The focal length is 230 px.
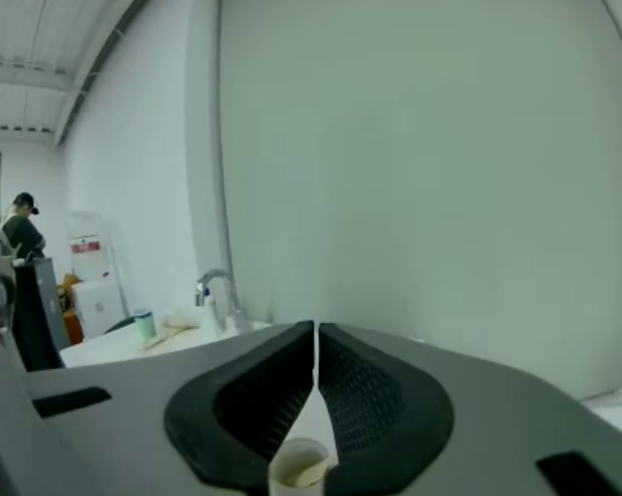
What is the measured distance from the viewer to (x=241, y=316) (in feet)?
2.240

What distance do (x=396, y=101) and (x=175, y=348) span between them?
3.285ft

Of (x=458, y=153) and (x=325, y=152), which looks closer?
(x=458, y=153)

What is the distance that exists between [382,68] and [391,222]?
0.455 metres

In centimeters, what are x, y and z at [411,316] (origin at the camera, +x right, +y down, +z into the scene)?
(29.0, 20.6, 64.8)

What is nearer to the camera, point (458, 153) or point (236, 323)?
point (458, 153)

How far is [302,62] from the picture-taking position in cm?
62.1

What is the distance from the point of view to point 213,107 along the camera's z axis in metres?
0.819

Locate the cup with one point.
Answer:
[294,470]

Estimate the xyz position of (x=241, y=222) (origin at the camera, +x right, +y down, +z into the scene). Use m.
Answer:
(-0.271, -0.093, 0.874)

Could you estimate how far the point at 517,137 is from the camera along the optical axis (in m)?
0.417

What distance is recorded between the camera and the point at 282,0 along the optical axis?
587 millimetres

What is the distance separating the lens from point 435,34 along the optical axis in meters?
0.427

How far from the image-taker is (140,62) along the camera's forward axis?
0.840m

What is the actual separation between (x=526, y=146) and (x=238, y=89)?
99.3cm

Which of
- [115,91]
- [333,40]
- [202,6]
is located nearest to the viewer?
[333,40]

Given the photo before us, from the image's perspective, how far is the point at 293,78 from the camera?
0.651m

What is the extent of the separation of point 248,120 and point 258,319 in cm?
78.5
